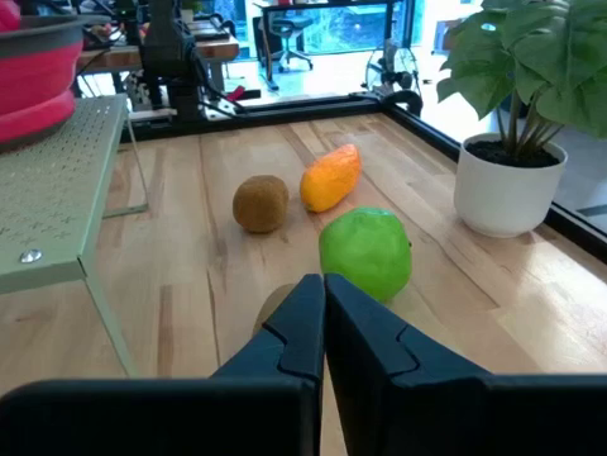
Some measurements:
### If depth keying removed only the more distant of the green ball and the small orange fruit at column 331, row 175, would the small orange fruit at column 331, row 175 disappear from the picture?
yes

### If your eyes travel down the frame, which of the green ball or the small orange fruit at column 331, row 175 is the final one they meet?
the green ball

